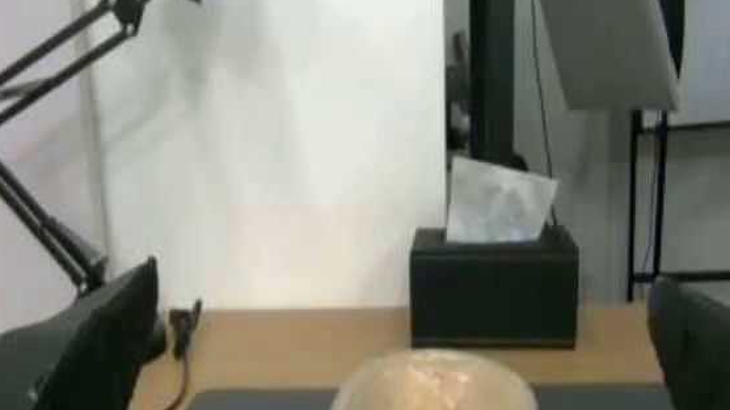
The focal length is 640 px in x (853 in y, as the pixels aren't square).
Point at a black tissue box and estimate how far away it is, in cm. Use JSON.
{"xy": [477, 294], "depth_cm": 76.0}
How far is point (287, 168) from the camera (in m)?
0.935
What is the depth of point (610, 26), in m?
1.849
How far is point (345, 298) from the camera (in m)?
0.953
